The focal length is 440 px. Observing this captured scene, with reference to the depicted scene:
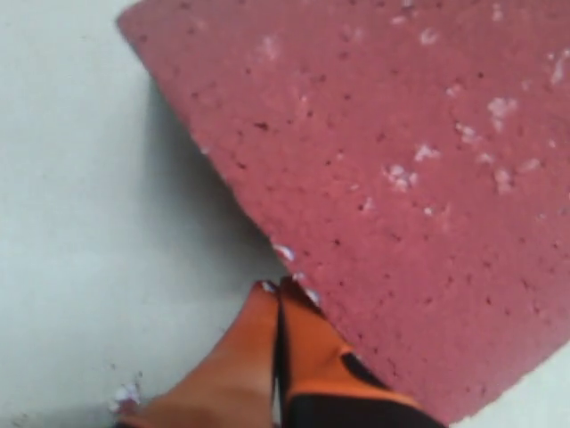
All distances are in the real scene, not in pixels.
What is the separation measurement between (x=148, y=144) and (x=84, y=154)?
1.9 cm

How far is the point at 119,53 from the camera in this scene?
0.133 metres

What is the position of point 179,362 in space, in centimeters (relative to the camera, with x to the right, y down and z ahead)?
(-3.7, 5.9, 15.8)

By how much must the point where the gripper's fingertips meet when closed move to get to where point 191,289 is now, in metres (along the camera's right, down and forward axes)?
(-0.031, 0.001, 0.033)

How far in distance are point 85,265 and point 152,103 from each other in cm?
5.7

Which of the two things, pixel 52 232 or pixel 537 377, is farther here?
pixel 537 377

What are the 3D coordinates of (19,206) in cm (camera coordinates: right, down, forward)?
(-8.1, 0.3, 13.6)

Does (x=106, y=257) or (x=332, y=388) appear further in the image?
(x=106, y=257)

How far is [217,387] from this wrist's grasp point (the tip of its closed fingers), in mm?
53

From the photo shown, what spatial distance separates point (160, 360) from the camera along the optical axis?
0.512 feet

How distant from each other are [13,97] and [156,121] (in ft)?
0.132

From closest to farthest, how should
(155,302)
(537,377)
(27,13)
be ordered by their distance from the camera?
(27,13) < (155,302) < (537,377)

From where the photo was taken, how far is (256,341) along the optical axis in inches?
3.30

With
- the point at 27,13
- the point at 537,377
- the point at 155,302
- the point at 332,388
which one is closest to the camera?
the point at 332,388

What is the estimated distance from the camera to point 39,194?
0.137 metres

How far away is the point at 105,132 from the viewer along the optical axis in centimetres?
13.7

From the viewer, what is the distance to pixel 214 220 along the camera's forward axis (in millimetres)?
149

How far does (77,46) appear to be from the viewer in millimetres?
130

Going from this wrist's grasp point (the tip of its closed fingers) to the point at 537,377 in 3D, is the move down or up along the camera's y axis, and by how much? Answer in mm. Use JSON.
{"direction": "down", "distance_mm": 48}

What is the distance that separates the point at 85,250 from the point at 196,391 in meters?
0.092

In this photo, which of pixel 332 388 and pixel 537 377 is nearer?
pixel 332 388

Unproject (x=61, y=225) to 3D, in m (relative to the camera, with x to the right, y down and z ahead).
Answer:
(-0.070, 0.009, 0.140)

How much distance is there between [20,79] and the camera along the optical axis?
129 millimetres

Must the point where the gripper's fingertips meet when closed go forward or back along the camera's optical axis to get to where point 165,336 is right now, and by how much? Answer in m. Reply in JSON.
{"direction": "forward", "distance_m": 0.034}

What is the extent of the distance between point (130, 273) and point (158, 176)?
34 mm

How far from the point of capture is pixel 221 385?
0.226 feet
